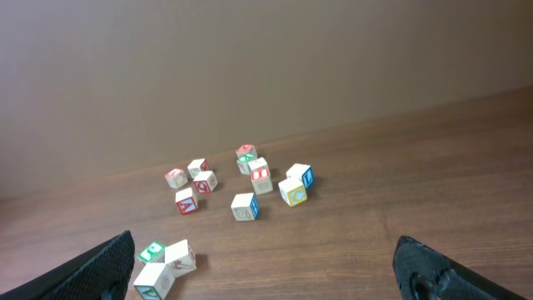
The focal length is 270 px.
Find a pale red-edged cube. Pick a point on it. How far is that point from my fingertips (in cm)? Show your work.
Where the fingertips would meet: pixel (263, 248), depth ≈ 9.5 cm
Pale red-edged cube: pixel (206, 182), depth ≈ 49.9 cm
Ahead = object depth − fingertip depth = 49.9 − 9.5 = 40.4 cm
Right of the fingertips ≈ -10.6 cm
Down from the fingertips ≈ 2.6 cm
Total distance = √(ahead² + right² + down²) = √(40.4² + (-10.6)² + 2.6²) = 41.8 cm
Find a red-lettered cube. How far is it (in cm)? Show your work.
Pixel: (186, 196)
Opposite edges: (182, 190), (191, 211)
Apparent span = √((191 − 182)² + (211 − 190)²) = 23 px
Physical span ≈ 4.1 cm
Distance from the camera = focal length × physical span / apparent span = 270 × 4.1 / 23 = 48.1 cm
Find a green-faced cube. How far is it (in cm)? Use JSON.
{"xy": [152, 254], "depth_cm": 34.8}
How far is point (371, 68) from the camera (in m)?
0.551
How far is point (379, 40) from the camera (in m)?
0.525
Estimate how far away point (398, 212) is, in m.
0.337
